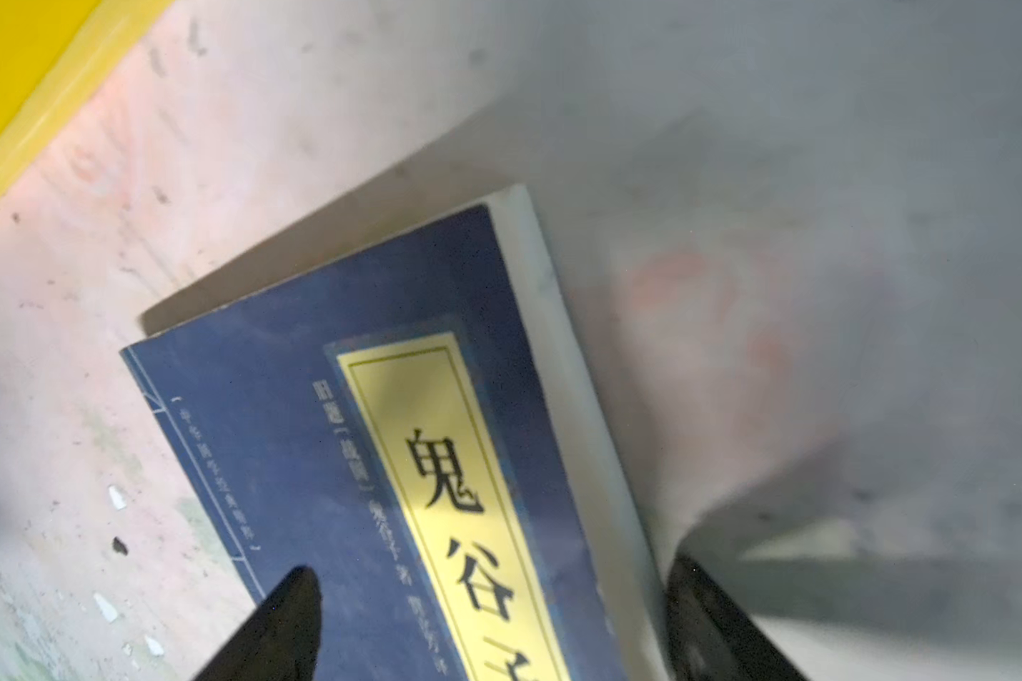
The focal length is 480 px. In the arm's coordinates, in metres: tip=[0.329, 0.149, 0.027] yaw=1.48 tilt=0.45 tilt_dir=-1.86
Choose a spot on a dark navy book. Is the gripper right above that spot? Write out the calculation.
Dark navy book: pixel (365, 404)
Where the gripper would land: (481, 582)
Gap right in the image ≈ -0.024 m
Gap up in the image ≈ 0.032 m
Image right, in the arm's axes = (cos(yaw), sin(yaw)) = (cos(1.48), sin(1.48)) = (0.091, 0.996)
Image up, in the arm's axes = (-sin(yaw), cos(yaw)) = (-0.996, 0.091)
Move = gap right * image right + gap up * image up = -0.024 * (0.091, 0.996) + 0.032 * (-0.996, 0.091) = (-0.034, -0.021) m
New position = tip + move = (0.329, 0.149) + (-0.034, -0.021) = (0.295, 0.128) m
Distance to move = sqrt((-0.034)^2 + (-0.021)^2) = 0.040 m
Lined up (within 0.02 m)? 0.040 >= 0.02, so no
